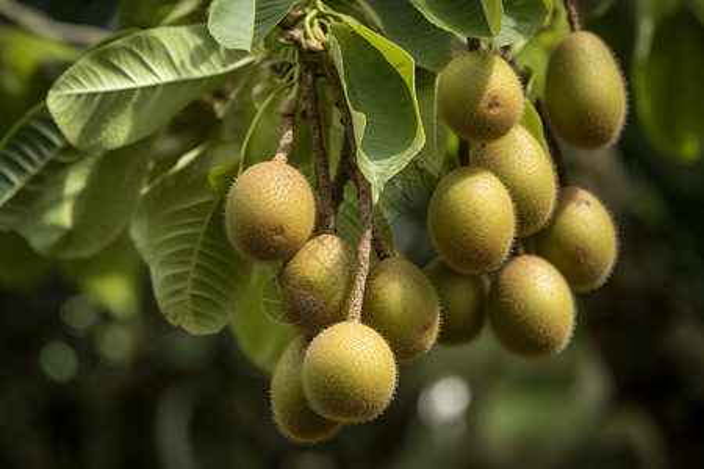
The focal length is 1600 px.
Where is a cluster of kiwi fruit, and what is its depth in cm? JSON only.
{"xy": [457, 233], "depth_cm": 79.0}
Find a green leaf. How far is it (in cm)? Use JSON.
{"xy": [138, 85], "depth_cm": 89.9}
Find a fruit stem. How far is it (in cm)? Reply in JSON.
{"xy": [318, 147], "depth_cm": 79.3}
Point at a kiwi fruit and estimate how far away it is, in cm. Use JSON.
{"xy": [584, 93], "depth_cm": 87.5}
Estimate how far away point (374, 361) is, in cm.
74.0
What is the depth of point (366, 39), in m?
0.800
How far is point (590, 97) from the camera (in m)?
0.874
